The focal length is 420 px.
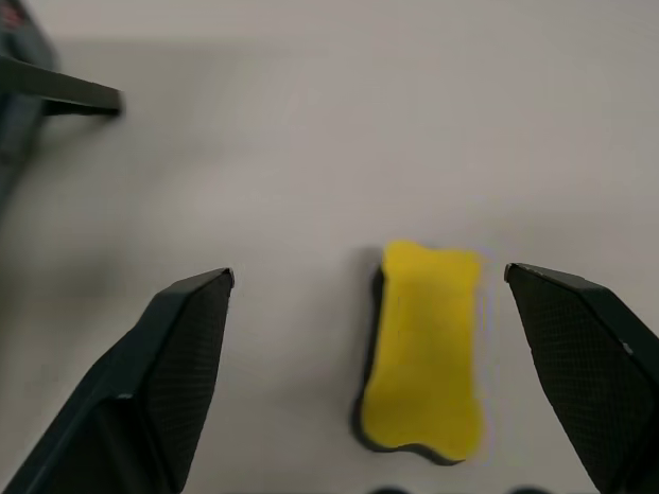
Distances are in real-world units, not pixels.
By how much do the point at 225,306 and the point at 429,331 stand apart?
0.244ft

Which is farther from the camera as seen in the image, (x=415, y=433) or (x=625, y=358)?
(x=415, y=433)

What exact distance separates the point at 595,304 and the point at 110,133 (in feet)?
0.646

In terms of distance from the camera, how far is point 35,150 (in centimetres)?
18.2

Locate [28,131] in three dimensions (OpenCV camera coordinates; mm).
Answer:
(-132, -51, 180)

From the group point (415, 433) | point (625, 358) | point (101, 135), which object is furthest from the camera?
point (101, 135)

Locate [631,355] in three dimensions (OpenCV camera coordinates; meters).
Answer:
(0.046, 0.016, 0.063)

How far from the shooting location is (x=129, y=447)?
2.39 inches

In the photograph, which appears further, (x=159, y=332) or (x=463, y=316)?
(x=463, y=316)

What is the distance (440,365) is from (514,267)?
4.9 centimetres

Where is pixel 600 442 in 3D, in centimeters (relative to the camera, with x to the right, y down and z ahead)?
(4.6, 3.3, 7.0)

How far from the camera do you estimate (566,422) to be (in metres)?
0.079

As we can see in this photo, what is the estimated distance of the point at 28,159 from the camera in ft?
0.589

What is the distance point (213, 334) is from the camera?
8.8cm

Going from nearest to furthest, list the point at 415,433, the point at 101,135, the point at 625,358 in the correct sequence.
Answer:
the point at 625,358 → the point at 415,433 → the point at 101,135

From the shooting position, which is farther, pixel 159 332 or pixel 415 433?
pixel 415 433

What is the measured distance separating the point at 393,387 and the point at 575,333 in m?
0.069

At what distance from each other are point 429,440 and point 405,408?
0.011 meters

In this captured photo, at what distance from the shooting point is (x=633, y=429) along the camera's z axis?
0.206ft

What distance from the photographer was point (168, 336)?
66 mm

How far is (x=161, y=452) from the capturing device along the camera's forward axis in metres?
0.064

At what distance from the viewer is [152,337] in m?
0.066
